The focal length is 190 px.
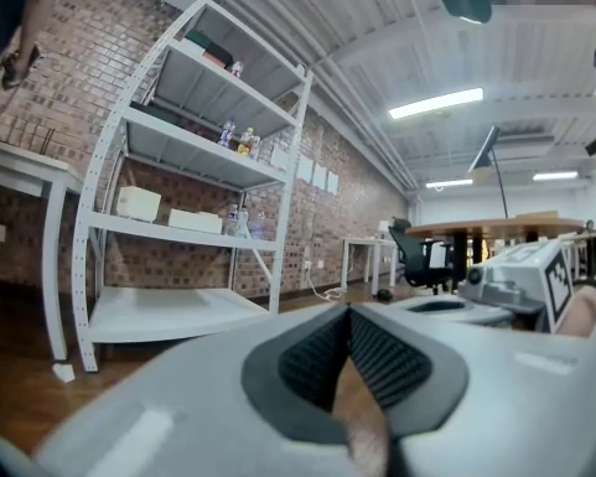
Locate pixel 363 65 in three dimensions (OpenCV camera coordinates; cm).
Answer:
(71.3, -210.3, 159.4)

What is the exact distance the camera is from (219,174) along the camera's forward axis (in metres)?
1.191

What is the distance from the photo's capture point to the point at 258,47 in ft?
2.751

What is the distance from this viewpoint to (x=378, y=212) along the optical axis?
10.492 feet

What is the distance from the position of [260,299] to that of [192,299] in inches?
26.40

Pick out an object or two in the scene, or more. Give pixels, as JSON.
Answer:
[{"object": "white table", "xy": [10, 164]}, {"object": "white shelf rack", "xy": [185, 208]}]

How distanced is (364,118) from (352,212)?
4.554ft

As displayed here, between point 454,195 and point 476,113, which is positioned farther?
point 454,195

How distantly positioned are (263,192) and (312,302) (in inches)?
45.01

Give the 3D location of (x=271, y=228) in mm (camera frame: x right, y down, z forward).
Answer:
(-241, -89, 1742)

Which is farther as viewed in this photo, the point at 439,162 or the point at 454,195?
the point at 454,195

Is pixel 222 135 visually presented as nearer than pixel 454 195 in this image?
Yes

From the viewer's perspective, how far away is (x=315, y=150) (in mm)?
2029

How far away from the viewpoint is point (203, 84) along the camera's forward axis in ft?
2.687

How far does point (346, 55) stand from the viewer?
1.338 metres

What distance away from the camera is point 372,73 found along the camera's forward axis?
1.695m

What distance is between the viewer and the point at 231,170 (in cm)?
107.5

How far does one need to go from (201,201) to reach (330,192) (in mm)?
1486
